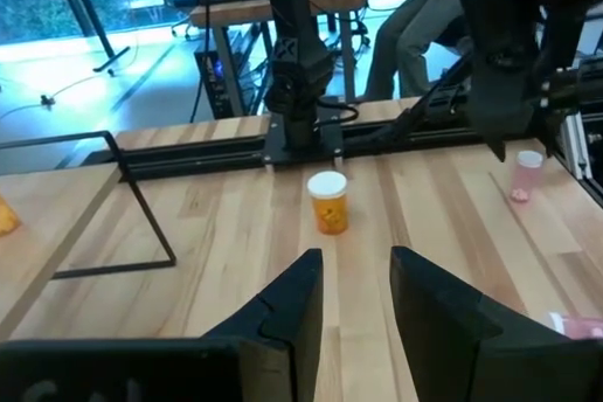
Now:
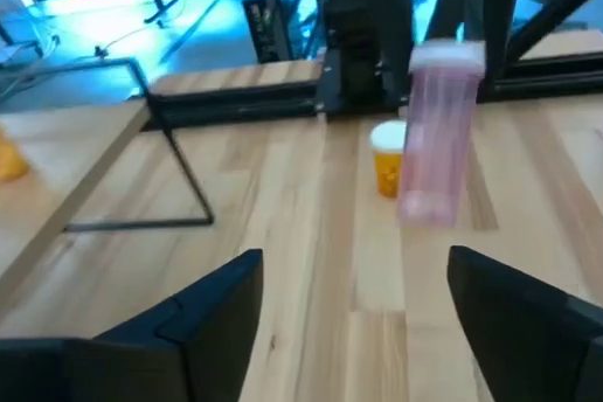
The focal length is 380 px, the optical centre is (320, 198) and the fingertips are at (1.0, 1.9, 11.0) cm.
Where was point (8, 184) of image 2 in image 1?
out of view
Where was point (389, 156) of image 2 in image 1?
[326, 199]
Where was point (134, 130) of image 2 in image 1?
[109, 188]
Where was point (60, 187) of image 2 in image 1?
[49, 239]
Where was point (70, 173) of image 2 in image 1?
[57, 227]
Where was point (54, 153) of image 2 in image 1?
[38, 209]
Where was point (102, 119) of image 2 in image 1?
[80, 179]
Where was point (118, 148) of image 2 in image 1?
[97, 204]
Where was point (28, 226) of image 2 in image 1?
[24, 274]
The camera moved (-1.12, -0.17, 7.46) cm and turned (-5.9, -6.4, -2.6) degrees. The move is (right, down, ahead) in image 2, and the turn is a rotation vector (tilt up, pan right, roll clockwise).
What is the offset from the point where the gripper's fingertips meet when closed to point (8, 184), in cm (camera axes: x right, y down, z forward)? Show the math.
Match in image 1: out of view, so can't triangulate
Depth ≈ 24.5 cm
Right of the camera ≈ -20.4 cm
Down from the camera ≈ -1.0 cm
From the fingertips = (right, down, depth) - fingertips = (-20.4, -1.0, 24.5) - (1.0, 1.9, 11.0) = (-21.4, -2.9, 13.5) cm
Is that point where the fingertips would close? no
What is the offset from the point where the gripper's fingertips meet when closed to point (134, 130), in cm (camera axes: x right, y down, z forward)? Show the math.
Match in image 1: (109, 188)
Lens distortion: small
With the camera's turn undone = (109, 188) rotated by (5.9, 6.4, 2.6) degrees = (161, 142)
Shift in x = 161 - 134 = 27 px
Pixels from centre = 161 - 320 = -159 px
Depth = (focal length × move right - pixels from centre × move ahead) / shift = (380 × (-1.12) - (-159) × 7.46) / 27 = (-425.6 - (-1186.14)) / 27 = 760.54 / 27 = 28.2 cm
Right of the camera ≈ -14.0 cm
Down from the camera ≈ -5.1 cm
From the fingertips = (right, down, depth) - fingertips = (-14.0, -5.1, 28.2) - (1.0, 1.9, 11.0) = (-15.0, -7.0, 17.2) cm
Is that point where the fingertips would close? no
